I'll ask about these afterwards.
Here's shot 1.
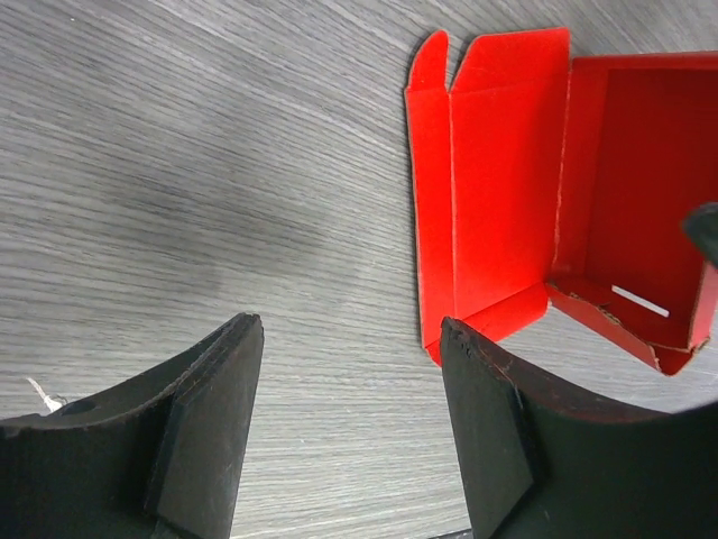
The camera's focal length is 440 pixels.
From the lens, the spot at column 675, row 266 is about 0.22 m away.
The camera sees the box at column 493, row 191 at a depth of 0.22 m.
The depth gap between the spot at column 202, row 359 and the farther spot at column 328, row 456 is 0.12 m.
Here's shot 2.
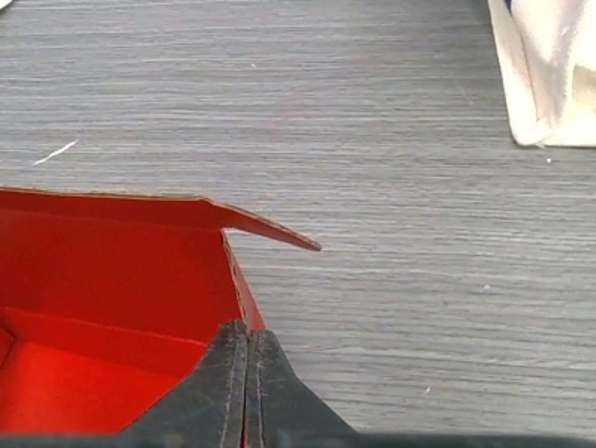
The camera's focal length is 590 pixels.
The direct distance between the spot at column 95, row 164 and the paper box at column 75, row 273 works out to 0.13 m.
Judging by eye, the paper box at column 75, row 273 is 0.17 m from the camera.
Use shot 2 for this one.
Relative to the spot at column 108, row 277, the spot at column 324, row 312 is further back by 0.06 m.
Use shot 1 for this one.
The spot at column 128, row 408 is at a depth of 0.07 m.
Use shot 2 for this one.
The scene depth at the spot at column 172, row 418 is 0.08 m.
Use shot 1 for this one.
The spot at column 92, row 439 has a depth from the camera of 0.05 m.
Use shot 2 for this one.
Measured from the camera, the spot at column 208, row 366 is 0.11 m away.
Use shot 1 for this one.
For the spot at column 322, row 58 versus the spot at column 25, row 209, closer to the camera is the spot at column 25, row 209.
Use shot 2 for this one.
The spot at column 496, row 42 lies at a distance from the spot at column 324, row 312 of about 0.17 m.
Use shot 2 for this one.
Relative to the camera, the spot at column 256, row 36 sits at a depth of 0.33 m.
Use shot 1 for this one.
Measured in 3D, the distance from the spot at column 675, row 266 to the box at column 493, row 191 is 0.10 m.
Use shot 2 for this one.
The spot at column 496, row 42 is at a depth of 0.31 m.
